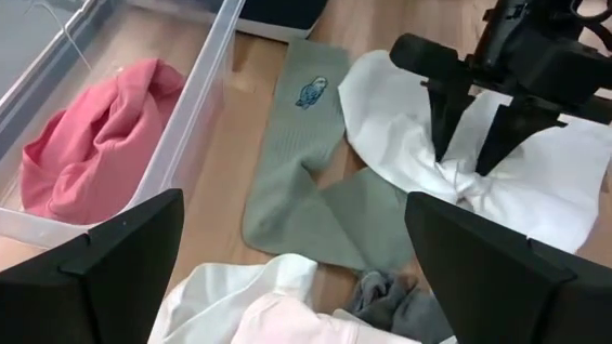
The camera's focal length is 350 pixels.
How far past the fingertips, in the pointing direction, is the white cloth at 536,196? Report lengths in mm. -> The white cloth at 536,196 is 195 mm ahead.
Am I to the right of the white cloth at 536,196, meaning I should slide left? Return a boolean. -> False
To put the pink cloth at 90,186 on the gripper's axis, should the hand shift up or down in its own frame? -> You'd move down.
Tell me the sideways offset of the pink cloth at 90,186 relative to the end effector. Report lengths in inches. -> Probably 5.7 in to the left.
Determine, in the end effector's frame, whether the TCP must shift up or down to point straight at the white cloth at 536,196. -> It's down.
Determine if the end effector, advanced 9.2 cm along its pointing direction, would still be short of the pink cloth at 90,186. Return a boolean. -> True
